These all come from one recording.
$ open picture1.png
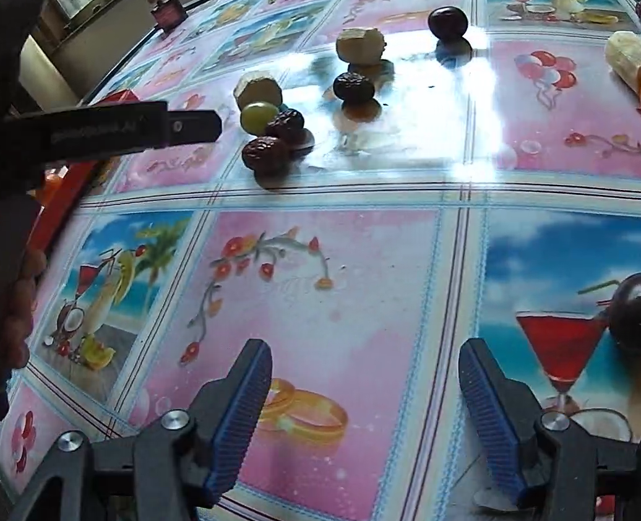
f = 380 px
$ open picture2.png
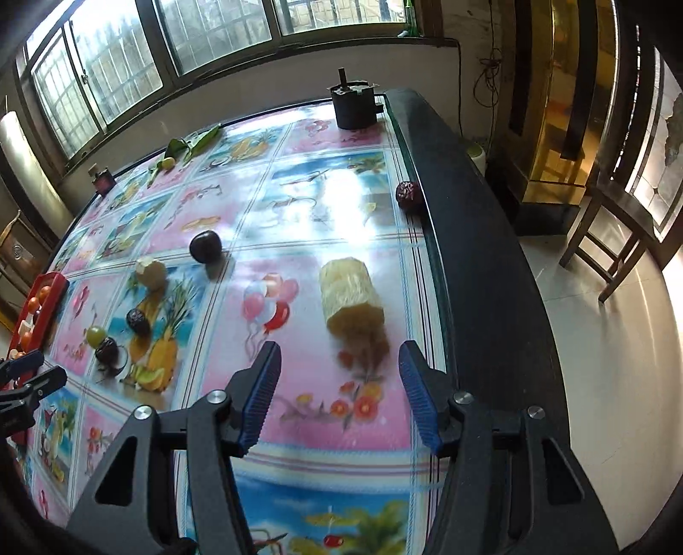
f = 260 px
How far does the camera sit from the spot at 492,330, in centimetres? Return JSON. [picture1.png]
{"result_cm": 12.3}
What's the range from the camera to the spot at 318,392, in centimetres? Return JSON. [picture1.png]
{"result_cm": 13.8}
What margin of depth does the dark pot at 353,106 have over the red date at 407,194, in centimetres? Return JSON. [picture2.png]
{"result_cm": 10.1}
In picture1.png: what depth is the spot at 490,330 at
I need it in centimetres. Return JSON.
{"result_cm": 12.4}
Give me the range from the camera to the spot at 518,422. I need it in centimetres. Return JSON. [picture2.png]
{"result_cm": 6.2}
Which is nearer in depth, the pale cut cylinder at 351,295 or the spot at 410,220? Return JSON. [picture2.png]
{"result": "pale cut cylinder at 351,295"}
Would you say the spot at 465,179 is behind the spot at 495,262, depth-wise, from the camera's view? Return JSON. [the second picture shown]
{"result": true}
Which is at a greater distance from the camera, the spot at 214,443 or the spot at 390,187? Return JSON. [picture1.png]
{"result": "spot at 390,187"}
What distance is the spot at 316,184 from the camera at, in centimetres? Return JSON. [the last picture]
{"result_cm": 24.4}
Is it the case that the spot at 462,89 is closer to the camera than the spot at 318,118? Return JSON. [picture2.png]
{"result": false}
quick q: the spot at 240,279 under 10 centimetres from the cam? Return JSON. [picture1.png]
{"result": false}
